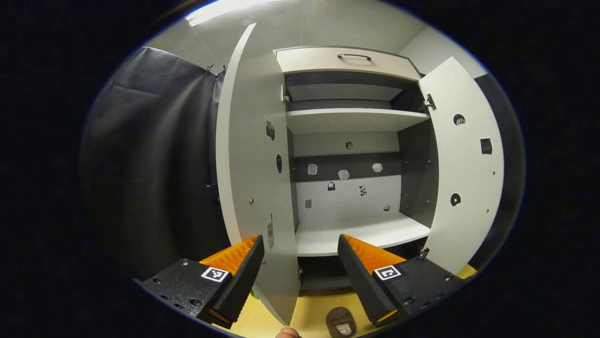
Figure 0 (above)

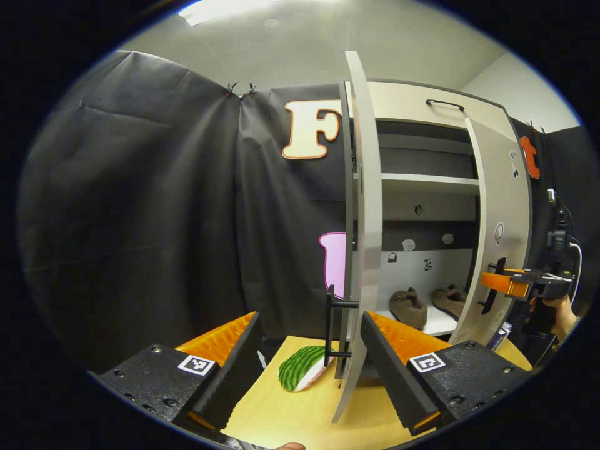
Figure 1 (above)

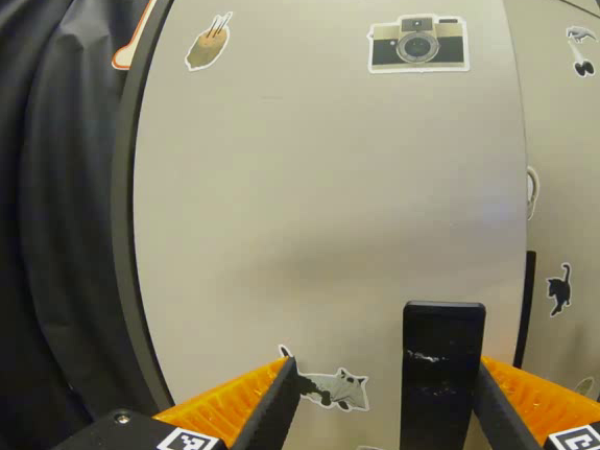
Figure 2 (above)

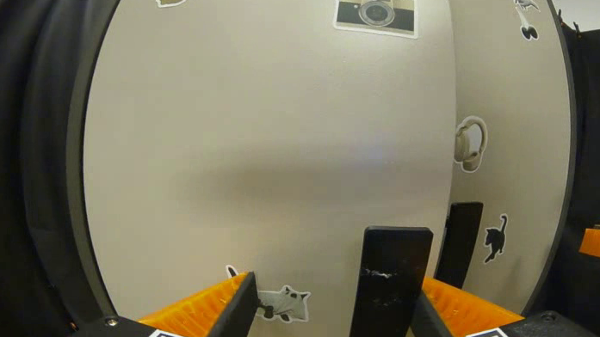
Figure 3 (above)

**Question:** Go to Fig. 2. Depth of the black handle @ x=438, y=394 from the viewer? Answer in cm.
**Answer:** 13.0 centimeters.

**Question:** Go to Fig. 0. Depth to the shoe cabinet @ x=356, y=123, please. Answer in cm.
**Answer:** 47.1 centimeters.

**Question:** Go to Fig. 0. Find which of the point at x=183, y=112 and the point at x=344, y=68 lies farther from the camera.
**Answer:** The point at x=183, y=112.

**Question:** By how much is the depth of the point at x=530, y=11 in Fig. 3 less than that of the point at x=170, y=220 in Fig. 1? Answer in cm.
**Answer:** 28.7 centimeters.

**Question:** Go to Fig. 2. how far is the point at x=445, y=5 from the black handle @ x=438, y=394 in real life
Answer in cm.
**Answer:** 22.3 centimeters.

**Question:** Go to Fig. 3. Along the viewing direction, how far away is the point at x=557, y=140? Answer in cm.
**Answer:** 20.1 centimeters.

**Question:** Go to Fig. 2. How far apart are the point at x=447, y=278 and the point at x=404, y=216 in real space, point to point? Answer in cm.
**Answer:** 3.7 centimeters.

